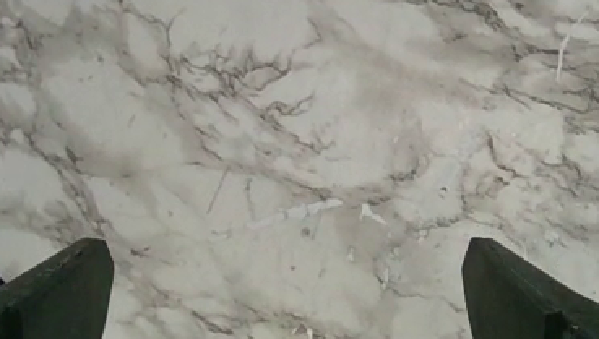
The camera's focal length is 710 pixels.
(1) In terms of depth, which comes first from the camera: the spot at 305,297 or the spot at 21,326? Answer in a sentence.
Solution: The spot at 21,326 is closest.
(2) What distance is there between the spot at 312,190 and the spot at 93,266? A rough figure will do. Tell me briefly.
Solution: Approximately 28 centimetres.
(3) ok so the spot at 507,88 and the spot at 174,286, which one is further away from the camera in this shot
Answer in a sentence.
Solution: The spot at 174,286 sits farther back.
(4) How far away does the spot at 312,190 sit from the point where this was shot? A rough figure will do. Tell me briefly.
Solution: 42 centimetres, roughly.
